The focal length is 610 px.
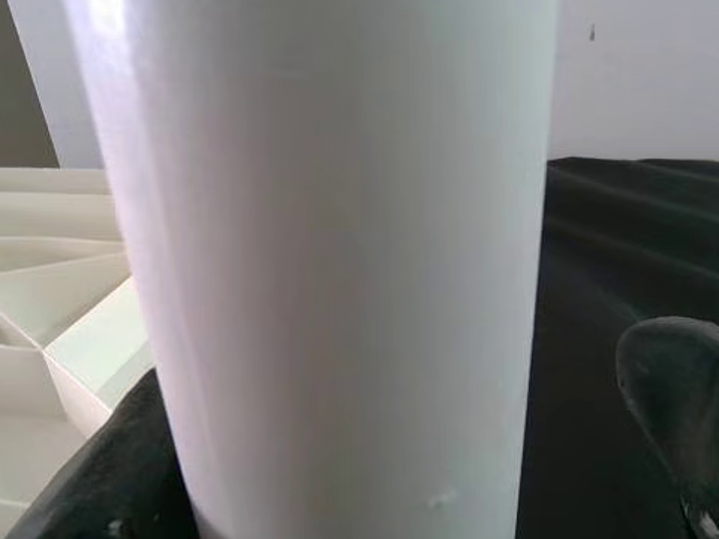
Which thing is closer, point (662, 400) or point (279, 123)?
point (279, 123)

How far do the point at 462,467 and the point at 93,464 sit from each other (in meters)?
0.039

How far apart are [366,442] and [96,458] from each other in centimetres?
3.0

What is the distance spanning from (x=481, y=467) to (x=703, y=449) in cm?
3.0

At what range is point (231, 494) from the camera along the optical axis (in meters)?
0.061

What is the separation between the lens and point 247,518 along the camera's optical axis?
2.40 inches

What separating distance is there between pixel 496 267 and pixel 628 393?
44 millimetres

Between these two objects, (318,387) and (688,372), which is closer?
(318,387)

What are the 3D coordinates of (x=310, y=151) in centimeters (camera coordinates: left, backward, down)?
(0.4, -5.5, -1.1)

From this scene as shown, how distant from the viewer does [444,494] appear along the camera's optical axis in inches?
2.39

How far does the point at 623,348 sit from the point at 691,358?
0.015m

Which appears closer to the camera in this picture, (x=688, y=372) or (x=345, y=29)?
(x=345, y=29)

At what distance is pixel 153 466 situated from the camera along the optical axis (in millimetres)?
65

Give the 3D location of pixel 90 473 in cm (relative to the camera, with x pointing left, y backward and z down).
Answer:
(2.8, -6.4, 2.1)

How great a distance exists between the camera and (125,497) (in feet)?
0.200

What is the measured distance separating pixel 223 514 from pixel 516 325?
3.7 centimetres

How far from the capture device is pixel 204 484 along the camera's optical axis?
63 mm

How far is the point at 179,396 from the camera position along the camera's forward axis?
6.1 centimetres

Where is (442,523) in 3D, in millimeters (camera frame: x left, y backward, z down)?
(-9, -62, 27)

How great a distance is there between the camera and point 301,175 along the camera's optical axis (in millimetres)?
56

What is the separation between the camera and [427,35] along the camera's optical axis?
0.176 ft
